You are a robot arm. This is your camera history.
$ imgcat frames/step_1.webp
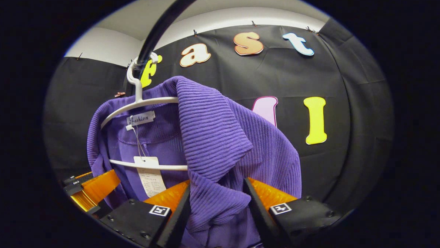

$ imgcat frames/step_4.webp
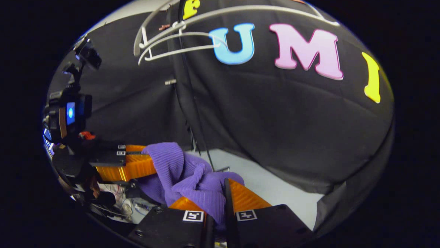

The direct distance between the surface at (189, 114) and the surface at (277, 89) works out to 0.873 m.
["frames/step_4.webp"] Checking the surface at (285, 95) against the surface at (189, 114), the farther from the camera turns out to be the surface at (189, 114).
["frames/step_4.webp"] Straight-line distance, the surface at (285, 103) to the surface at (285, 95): 0.059 m.
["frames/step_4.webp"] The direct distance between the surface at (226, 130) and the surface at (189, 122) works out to 0.410 m.
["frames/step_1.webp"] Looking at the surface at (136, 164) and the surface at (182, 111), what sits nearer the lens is the surface at (182, 111).
